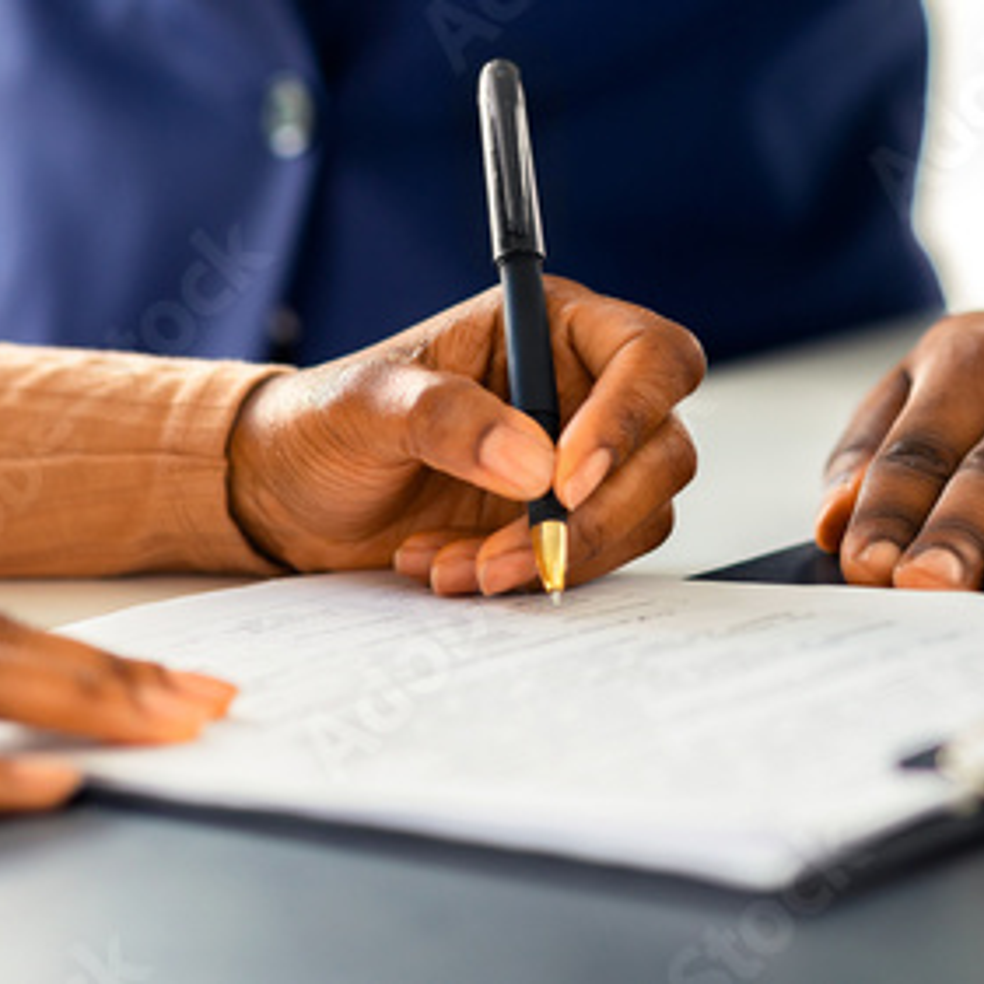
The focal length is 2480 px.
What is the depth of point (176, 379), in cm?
72.0
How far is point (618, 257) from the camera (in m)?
0.924
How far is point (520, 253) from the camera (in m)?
0.651
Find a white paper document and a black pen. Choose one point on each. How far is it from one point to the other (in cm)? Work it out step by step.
White paper document: pixel (646, 702), depth: about 51.7 cm
Black pen: pixel (520, 292), depth: about 64.7 cm
Offset across the image: about 10.0 cm
Depth offset = 64.7 - 51.7 = 13.0 cm
Total distance = sqrt(offset across the image^2 + depth offset^2) = sqrt(10.0^2 + 13.0^2) = 16.4 cm
